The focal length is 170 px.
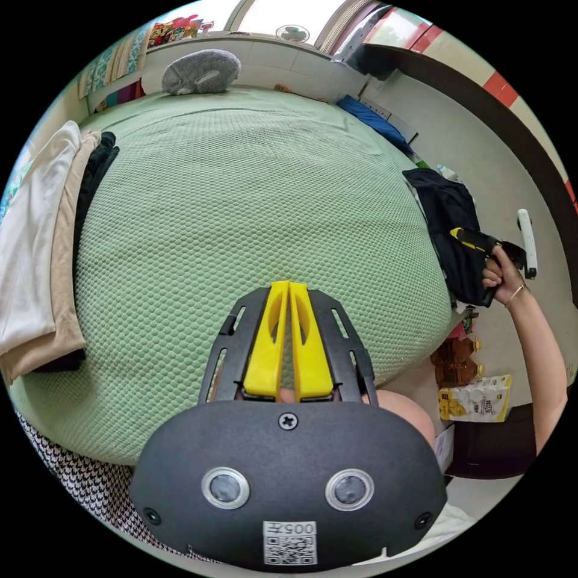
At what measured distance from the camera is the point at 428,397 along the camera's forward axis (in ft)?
2.445

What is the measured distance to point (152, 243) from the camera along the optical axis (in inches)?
4.90

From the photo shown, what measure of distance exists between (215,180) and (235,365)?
20.9 centimetres

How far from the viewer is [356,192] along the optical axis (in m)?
0.241

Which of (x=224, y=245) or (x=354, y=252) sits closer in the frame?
(x=224, y=245)

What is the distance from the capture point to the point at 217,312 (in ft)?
0.423

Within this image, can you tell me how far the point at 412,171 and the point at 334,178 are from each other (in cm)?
34.7

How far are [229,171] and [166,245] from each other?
0.425 ft

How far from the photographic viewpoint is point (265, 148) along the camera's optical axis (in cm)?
21.6

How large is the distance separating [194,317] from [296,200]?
0.174 m

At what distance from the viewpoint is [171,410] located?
9.4 cm

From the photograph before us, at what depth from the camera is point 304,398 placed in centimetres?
6.2

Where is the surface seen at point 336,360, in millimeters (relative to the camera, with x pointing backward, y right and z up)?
(-73, 21, -31)

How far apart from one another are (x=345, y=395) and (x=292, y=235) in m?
0.156

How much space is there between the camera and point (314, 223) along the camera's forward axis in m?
0.188

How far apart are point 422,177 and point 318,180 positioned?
1.214ft

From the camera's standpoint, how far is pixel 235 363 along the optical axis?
7.0cm

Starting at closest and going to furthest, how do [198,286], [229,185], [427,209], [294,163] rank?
[198,286] < [229,185] < [294,163] < [427,209]

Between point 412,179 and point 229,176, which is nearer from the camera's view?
point 229,176

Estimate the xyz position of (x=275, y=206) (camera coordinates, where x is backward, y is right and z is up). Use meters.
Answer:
(-0.179, -0.019, 0.100)

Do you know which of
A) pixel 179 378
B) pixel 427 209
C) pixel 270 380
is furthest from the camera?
pixel 427 209

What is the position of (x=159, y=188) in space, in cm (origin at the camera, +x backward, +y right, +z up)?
(-14.0, -15.9, 12.6)

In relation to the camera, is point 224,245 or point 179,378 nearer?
point 179,378
